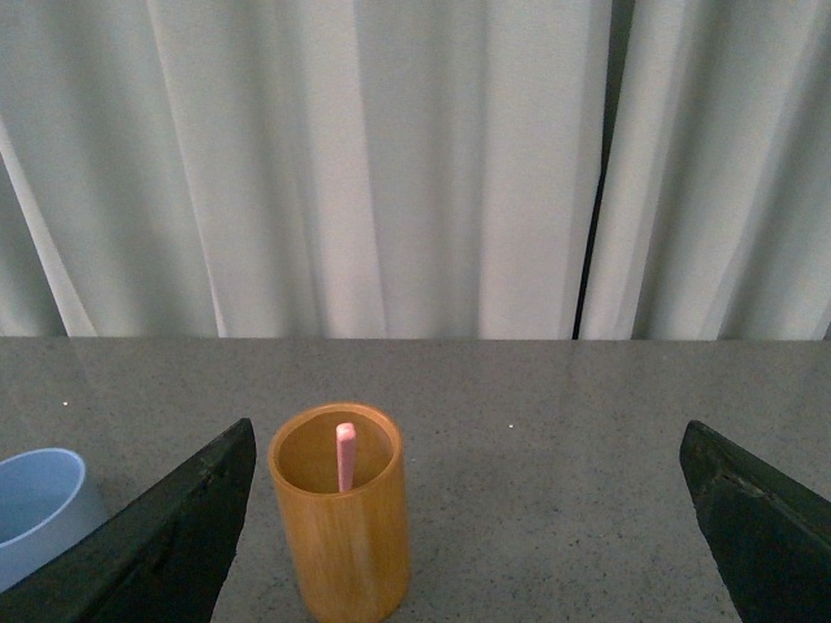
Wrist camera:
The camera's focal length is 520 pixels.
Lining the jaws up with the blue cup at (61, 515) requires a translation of 8.6 inches to the left and 7.2 inches down.
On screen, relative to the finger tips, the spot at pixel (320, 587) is lower.
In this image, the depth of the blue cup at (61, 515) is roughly 11.9 inches.
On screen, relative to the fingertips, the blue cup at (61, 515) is lower.
